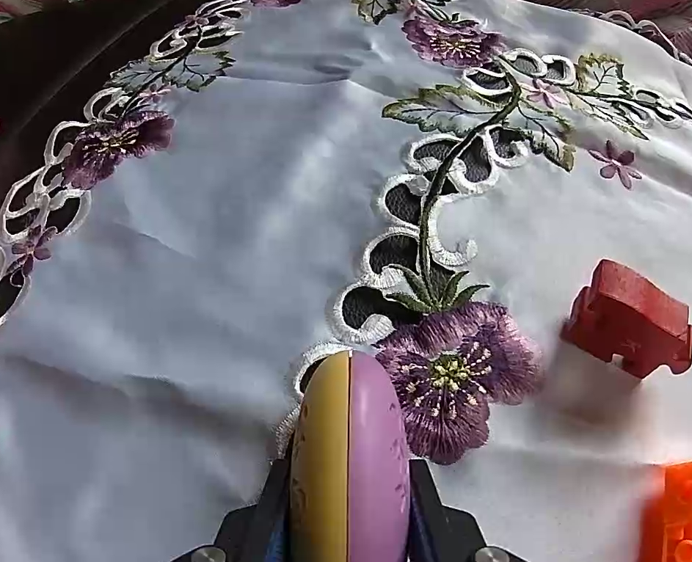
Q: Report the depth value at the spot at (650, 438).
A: Its depth is about 4.9 in.
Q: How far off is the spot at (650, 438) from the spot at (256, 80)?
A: It comes to 9.4 in.
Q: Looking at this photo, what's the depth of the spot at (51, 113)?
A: Roughly 8.9 in.
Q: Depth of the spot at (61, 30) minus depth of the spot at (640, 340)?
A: By about 8.0 in.
